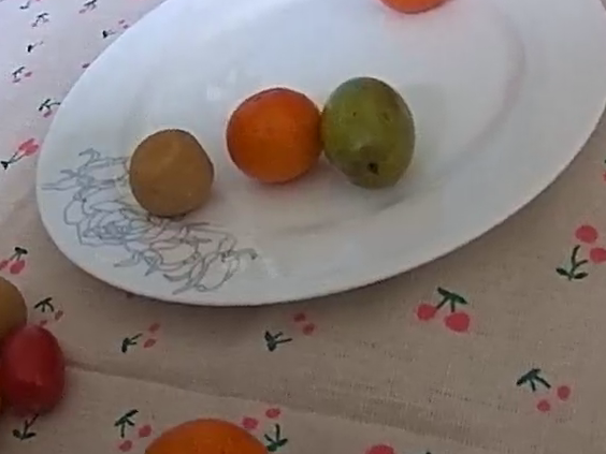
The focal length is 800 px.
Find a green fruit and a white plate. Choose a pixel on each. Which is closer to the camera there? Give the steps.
Green fruit: pixel (364, 118), depth ≈ 21.5 cm
White plate: pixel (502, 74), depth ≈ 23.9 cm
Comparison: 21.5 < 23.9
Closer to the camera: green fruit
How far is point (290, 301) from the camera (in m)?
0.219
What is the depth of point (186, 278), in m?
0.222
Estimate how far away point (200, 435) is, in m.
0.146
